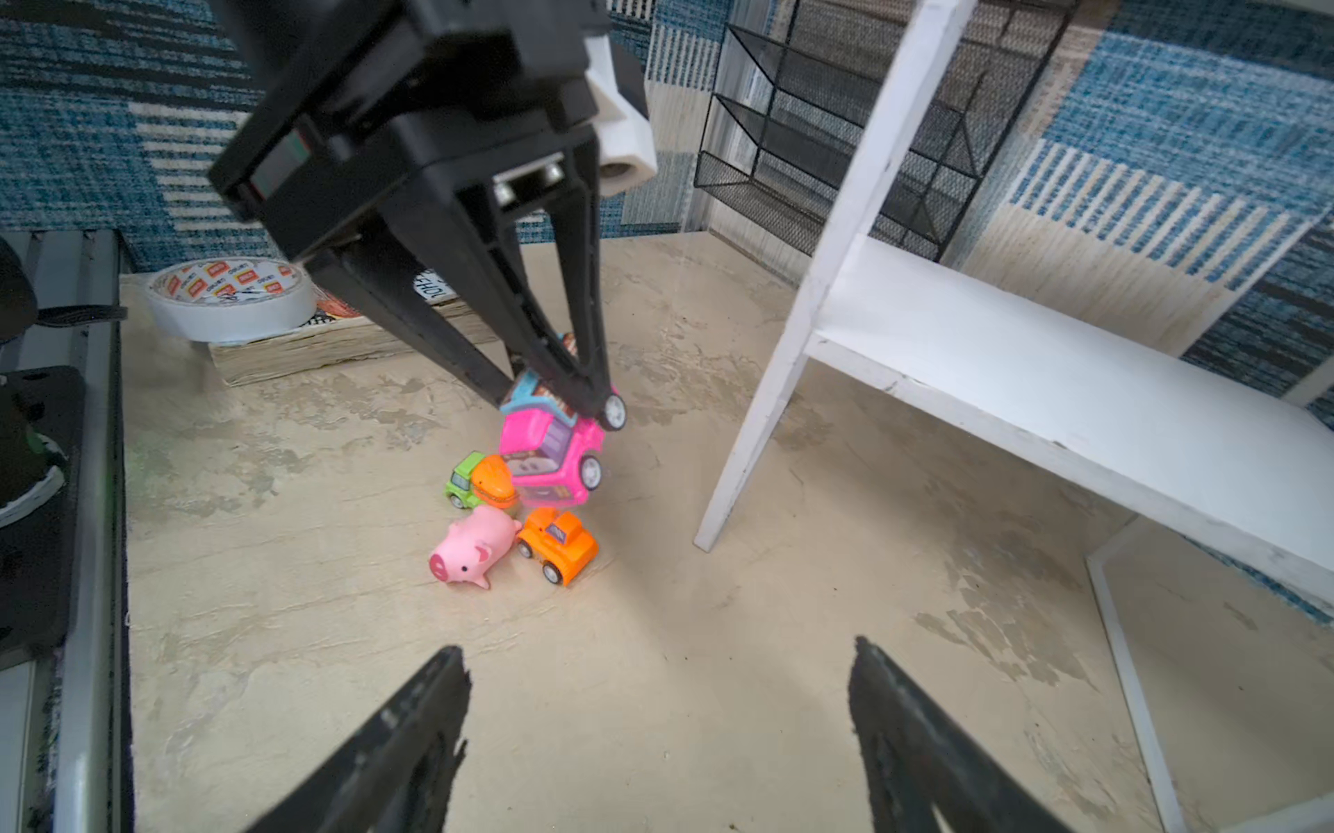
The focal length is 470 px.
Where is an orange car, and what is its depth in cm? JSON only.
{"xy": [553, 536], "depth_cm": 26.8}
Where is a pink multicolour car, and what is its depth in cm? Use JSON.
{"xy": [549, 452], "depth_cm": 14.3}
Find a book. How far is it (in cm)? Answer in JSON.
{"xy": [340, 337], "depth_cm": 35.4}
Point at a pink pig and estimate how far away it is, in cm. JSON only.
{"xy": [479, 539], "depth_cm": 25.3}
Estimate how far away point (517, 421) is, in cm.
15.1
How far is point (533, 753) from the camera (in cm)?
21.3
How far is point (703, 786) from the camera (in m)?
0.218
